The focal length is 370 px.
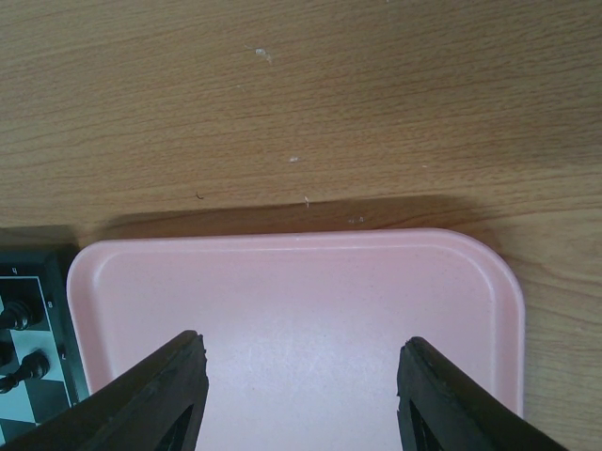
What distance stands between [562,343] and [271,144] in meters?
0.147

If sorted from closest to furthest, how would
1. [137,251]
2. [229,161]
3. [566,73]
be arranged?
[566,73], [229,161], [137,251]

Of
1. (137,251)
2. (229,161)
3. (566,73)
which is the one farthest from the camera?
(137,251)

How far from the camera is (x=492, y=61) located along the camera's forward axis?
0.134 m

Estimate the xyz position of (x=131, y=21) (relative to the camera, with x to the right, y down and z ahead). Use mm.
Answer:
(-80, -96, 171)

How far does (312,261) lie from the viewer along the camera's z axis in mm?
169

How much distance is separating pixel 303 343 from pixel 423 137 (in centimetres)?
10.9

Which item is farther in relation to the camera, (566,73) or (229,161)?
(229,161)

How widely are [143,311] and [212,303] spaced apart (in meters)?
0.044

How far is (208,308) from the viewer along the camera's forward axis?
19.0 centimetres

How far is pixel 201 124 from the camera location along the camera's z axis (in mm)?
172

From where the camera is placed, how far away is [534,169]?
0.451ft

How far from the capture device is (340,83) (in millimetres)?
151

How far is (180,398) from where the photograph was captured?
0.251 feet

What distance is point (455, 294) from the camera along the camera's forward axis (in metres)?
0.154

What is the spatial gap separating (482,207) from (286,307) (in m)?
0.097

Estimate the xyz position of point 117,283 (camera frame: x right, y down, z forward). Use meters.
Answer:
(-0.102, 0.032, 0.203)

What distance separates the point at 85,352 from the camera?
206mm

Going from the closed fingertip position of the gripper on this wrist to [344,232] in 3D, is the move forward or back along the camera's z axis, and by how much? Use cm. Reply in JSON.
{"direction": "forward", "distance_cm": 5.6}

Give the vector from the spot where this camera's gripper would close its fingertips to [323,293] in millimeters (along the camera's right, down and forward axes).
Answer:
(9, -2, 76)

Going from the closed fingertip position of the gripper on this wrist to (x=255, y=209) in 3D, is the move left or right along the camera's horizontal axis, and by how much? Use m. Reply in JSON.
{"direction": "left", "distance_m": 0.023}

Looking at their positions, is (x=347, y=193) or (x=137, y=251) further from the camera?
(x=137, y=251)

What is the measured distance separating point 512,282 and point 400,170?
60 mm

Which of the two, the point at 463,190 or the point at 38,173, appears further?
the point at 38,173

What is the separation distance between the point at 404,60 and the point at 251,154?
0.075m

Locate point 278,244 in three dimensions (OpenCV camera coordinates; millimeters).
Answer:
(-10, 9, 167)

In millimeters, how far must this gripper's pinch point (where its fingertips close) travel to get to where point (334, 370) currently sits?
91
